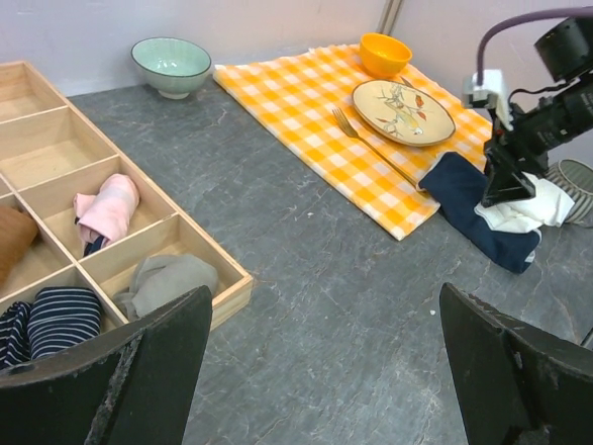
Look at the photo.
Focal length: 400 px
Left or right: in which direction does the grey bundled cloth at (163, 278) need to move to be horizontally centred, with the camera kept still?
right
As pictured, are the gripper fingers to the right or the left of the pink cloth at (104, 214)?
right
